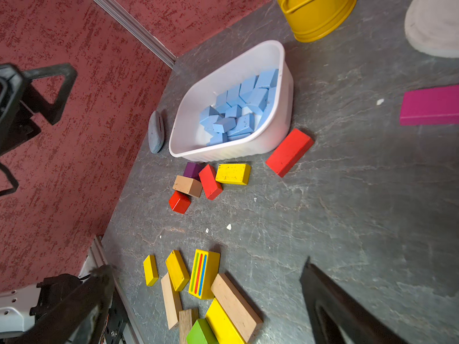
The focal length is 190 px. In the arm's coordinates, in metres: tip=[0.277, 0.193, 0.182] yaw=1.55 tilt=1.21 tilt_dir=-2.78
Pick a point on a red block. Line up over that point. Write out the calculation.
Red block: pixel (297, 142)
Where the gripper would land: (324, 294)
Error right in the picture ≈ 0.024 m, ignoring height (the point only appears left of the landing spot because of the viewpoint)
Error up in the picture ≈ 0.160 m
Picture right, in the arm's axes = (cos(yaw), sin(yaw)) = (cos(1.55), sin(1.55)) = (0.021, 1.000)
Picture up, in the arm's axes = (-sin(yaw), cos(yaw)) = (-1.000, 0.021)
Move = error right · picture right + error up · picture up = 0.024 · (0.021, 1.000) + 0.160 · (-1.000, 0.021) = (-0.159, 0.027) m
Target = tip + move = (0.277, 0.193) + (-0.159, 0.027) = (0.118, 0.220) m
Length of the move = √((-0.159)² + 0.027²) = 0.161 m
Lined up before the move (within 0.02 m)? 0.161 ≥ 0.02, so no
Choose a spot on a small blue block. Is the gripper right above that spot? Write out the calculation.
Small blue block: pixel (224, 124)
Where the gripper would land: (324, 294)
Error right in the picture ≈ -0.076 m
Error up in the picture ≈ 0.243 m
Picture right, in the arm's axes = (cos(yaw), sin(yaw)) = (cos(1.55), sin(1.55)) = (0.021, 1.000)
Picture up, in the arm's axes = (-sin(yaw), cos(yaw)) = (-1.000, 0.021)
Move = error right · picture right + error up · picture up = -0.076 · (0.021, 1.000) + 0.243 · (-1.000, 0.021) = (-0.245, -0.071) m
Target = tip + move = (0.277, 0.193) + (-0.245, -0.071) = (0.032, 0.122) m
Length of the move = √((-0.245)² + (-0.071)²) = 0.255 m
Lined up (within 0.02 m)? 0.255 ≥ 0.02, so no
